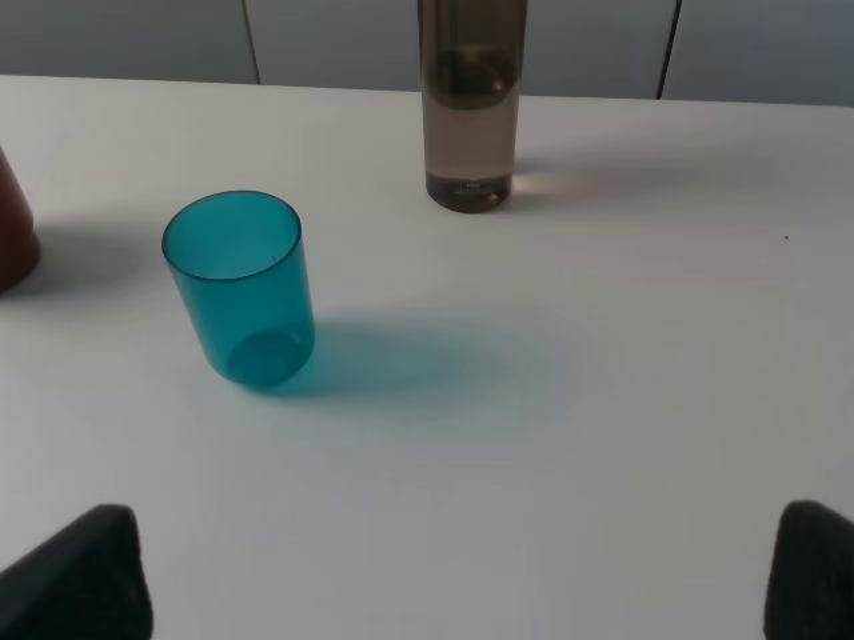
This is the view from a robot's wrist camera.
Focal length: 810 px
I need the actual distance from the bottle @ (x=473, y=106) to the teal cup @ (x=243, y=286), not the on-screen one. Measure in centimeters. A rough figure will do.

20 cm.

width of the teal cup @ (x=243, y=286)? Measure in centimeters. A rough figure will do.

6 cm.

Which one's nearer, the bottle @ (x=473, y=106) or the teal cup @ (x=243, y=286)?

The teal cup.

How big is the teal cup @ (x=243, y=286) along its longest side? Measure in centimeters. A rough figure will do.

11 cm.

